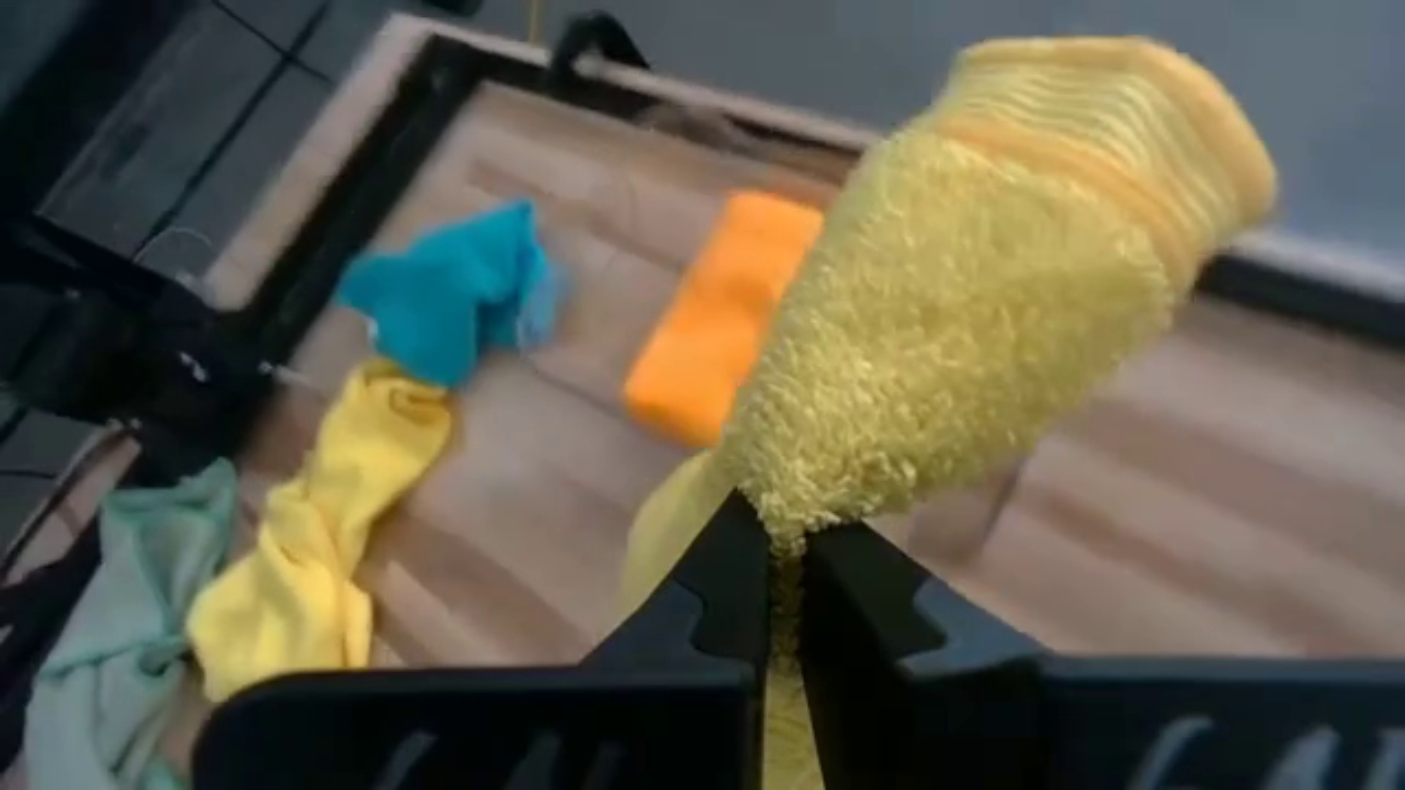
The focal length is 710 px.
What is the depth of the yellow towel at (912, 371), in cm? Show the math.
Actual span ≈ 4.1 cm
Edge pixels: (795, 280), (1017, 453)
Span in the image = √((1017 − 795)² + (453 − 280)²) = 281 px
Depth = focal length × actual span ÷ span in the image = 710 × 4.1 ÷ 281 = 10.4 cm
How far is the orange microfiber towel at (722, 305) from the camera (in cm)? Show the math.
Actual span ≈ 15.3 cm
Edge pixels: (661, 432), (776, 195)
Span in the image = √((776 − 661)² + (432 − 195)²) = 263 px
Depth = focal length × actual span ÷ span in the image = 710 × 15.3 ÷ 263 = 41.3 cm
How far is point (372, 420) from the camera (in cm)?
49.6
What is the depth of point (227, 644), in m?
0.481
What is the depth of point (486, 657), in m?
0.437
